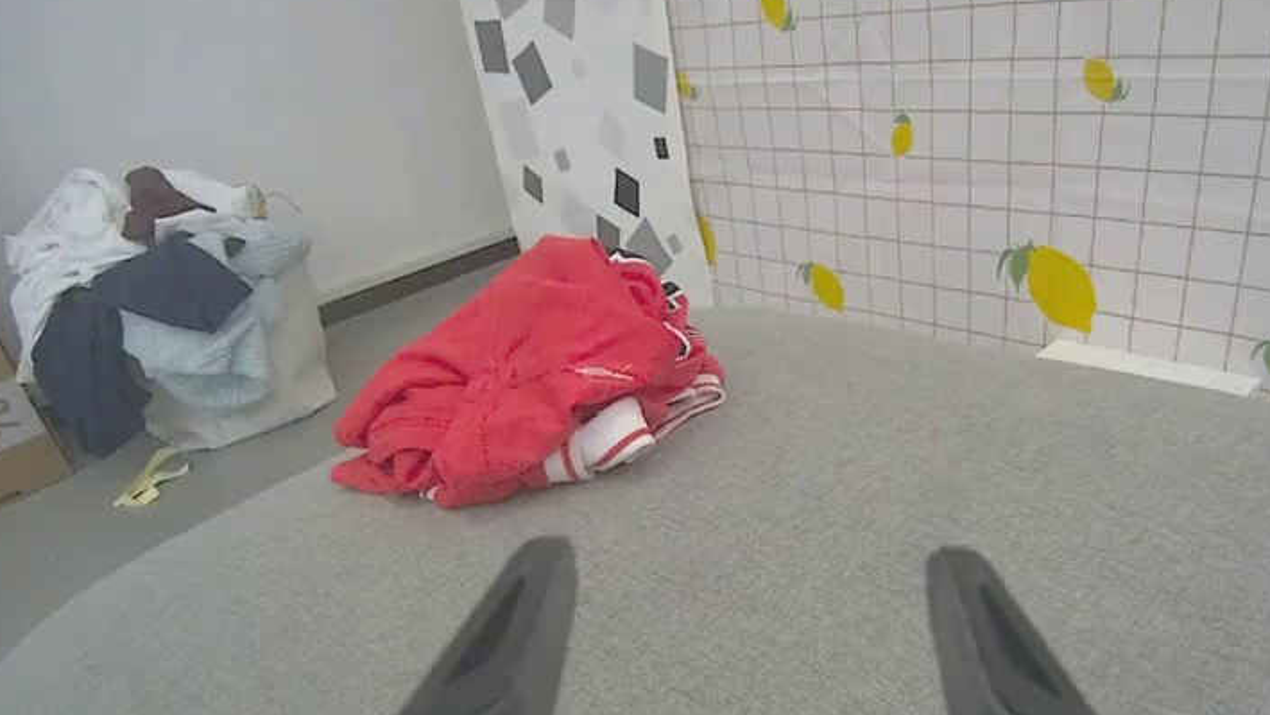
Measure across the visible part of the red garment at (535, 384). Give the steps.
Real size ≈ 16.5 cm
Opposite edges: (398, 493), (661, 286)
Size in pixels = √((661 - 398)² + (493 - 286)²) = 335 px
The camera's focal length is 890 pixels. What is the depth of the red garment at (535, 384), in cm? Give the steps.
Depth = focal length · real size / size in pixels = 890 · 16.5 / 335 = 43.8 cm
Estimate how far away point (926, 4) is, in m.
0.937
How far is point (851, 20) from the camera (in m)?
1.007
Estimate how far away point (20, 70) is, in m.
1.441
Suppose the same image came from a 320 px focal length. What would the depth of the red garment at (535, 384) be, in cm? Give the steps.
Depth = focal length · real size / size in pixels = 320 · 16.5 / 335 = 15.8 cm
